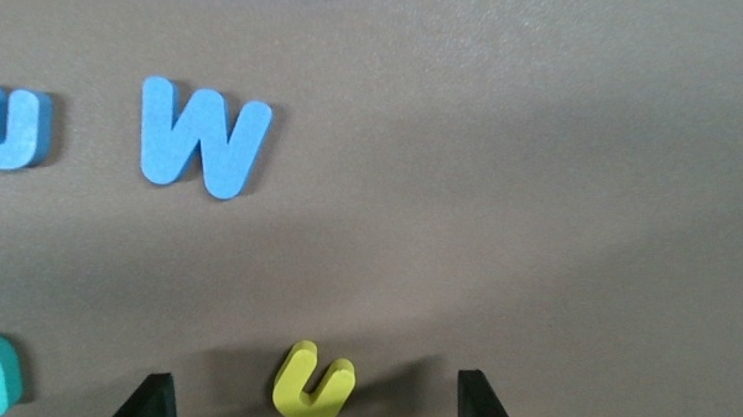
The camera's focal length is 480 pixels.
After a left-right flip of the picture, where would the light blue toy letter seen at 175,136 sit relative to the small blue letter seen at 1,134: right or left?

left

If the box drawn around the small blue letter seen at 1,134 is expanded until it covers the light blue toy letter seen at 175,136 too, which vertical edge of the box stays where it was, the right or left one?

left

